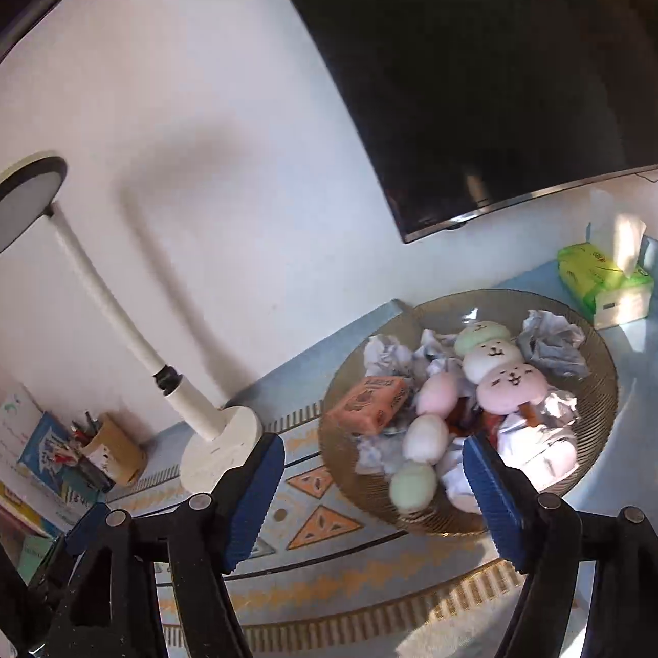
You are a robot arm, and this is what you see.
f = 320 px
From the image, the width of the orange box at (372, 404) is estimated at 2.5 inches.
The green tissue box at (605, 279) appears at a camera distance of 11.6 inches.
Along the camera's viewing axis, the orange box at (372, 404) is 9.7 inches out.
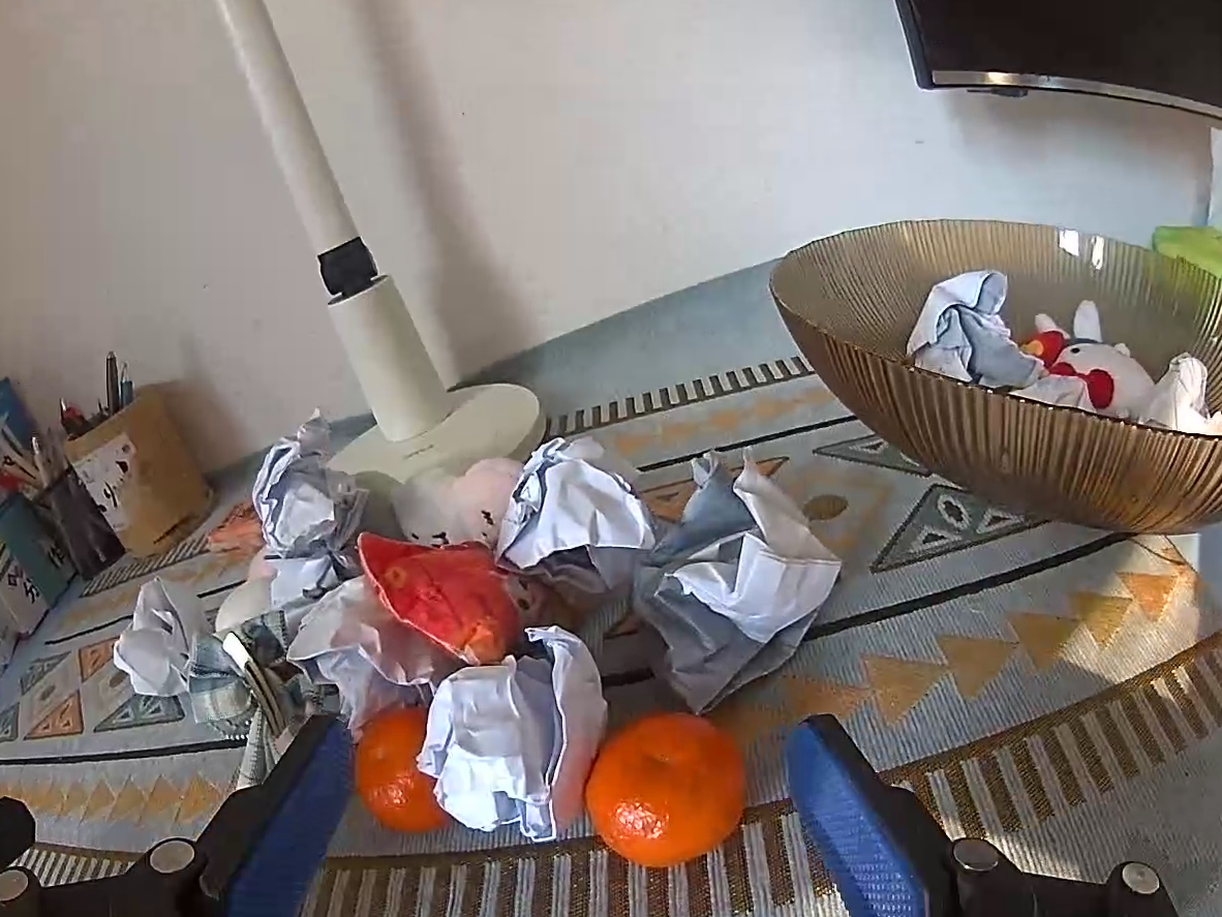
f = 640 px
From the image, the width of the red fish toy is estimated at 1.6 inches.
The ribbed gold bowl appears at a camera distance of 5.1 inches.
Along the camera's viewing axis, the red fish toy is 7.0 inches out.
